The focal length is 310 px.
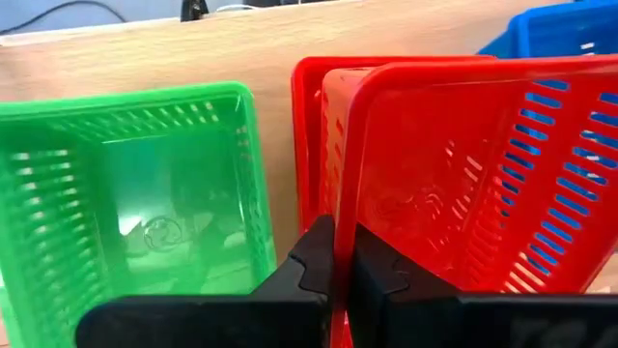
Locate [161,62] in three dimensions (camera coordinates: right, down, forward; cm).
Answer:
(-9.3, -7.1, 19.3)

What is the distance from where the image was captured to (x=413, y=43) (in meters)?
0.220

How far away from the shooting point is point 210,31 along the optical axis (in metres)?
0.196

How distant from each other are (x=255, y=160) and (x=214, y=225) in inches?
3.24

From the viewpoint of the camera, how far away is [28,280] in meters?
0.145

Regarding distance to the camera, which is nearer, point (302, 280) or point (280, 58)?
point (302, 280)

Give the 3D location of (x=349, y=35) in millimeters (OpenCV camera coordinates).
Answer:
(26, -96, 212)

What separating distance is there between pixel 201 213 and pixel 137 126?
0.066 metres

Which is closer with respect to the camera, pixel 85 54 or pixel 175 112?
pixel 175 112

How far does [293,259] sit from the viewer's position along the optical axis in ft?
0.236

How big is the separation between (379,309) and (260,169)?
9.4cm

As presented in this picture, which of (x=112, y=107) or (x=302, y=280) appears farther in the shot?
(x=112, y=107)

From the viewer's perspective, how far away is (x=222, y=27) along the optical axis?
19.7cm

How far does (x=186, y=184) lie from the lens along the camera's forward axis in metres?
0.197

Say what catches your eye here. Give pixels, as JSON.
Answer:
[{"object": "top red basket", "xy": [463, 174]}]

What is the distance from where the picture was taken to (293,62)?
20.8cm

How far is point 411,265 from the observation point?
0.069 meters
